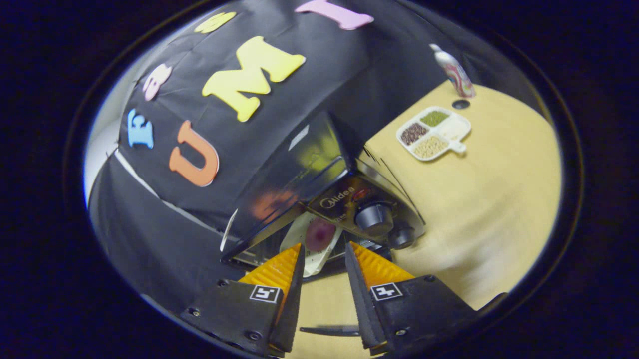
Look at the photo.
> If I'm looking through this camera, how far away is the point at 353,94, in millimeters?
Around 438 mm.
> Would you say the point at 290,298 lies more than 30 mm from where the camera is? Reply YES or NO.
YES.
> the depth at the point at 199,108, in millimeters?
Somewhere near 418 mm.
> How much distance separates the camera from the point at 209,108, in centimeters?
42.7 cm or so.
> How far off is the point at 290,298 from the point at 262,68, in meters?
About 0.646 m apart.
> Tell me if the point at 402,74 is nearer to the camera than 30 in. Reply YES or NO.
YES.
